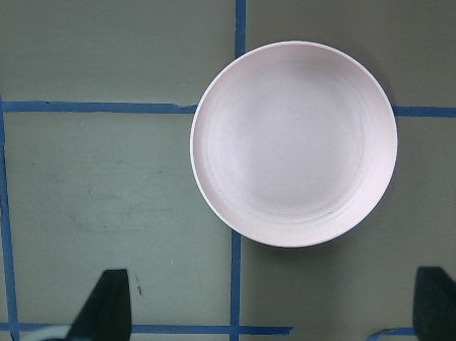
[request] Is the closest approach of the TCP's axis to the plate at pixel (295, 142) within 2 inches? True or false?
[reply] true
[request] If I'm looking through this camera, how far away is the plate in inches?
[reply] 18.5 inches
